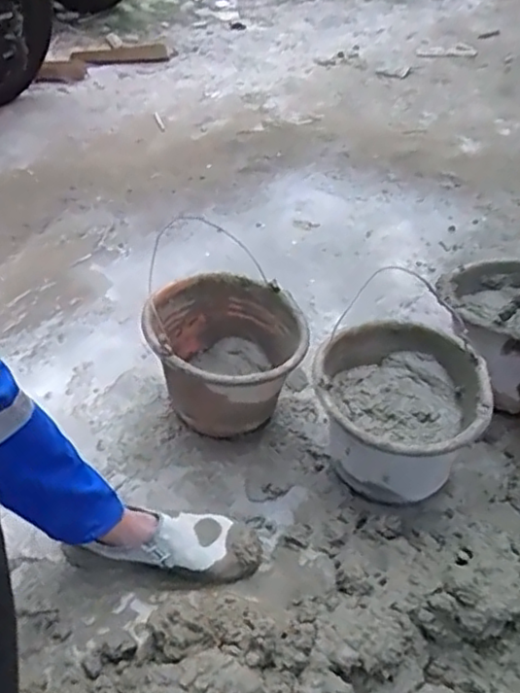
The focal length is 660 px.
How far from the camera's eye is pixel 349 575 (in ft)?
2.986

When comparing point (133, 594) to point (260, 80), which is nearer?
point (133, 594)

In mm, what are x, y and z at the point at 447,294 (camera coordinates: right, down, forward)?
(354, -100, 1276)

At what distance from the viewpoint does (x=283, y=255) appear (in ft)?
5.542

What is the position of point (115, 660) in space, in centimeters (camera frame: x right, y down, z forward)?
(-19.1, 41.4, 86.2)

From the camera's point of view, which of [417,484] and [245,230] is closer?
[417,484]

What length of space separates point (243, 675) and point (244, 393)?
40.7 cm

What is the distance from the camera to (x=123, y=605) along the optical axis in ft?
3.097

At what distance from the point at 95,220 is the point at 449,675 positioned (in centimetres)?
139.9

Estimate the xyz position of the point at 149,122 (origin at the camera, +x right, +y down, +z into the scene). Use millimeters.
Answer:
(-393, -790, 2330)

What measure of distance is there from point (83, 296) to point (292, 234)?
57.5 cm

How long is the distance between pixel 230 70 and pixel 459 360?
6.661 ft

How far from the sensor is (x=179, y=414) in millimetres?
1203

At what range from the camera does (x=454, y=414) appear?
105.2 centimetres

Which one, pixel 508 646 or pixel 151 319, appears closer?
pixel 508 646

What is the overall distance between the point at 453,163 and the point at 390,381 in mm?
1437

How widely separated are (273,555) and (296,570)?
0.048 m

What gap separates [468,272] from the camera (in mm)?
1377

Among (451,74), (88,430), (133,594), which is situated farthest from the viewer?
(451,74)

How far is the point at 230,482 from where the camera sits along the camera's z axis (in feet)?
3.723

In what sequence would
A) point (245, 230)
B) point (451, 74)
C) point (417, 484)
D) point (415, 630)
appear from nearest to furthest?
point (415, 630) < point (417, 484) < point (245, 230) < point (451, 74)

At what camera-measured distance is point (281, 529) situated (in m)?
1.035

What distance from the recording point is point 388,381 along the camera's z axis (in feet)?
3.677
